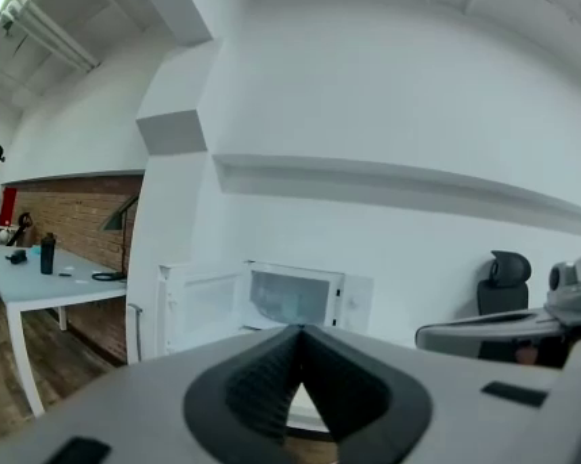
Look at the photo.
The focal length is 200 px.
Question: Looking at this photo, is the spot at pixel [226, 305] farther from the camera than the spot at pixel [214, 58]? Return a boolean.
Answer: False

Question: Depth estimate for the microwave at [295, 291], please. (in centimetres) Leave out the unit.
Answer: 71.7

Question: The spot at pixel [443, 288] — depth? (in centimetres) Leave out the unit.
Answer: 83.4

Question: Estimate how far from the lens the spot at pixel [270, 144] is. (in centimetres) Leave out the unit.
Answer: 87.8

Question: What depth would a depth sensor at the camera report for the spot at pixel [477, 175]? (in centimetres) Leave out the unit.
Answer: 69.9

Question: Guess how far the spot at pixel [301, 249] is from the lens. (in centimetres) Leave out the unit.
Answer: 97.1

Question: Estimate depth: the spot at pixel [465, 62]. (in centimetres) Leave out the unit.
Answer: 73.8

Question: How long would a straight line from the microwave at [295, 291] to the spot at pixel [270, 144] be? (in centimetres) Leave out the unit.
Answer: 64.3

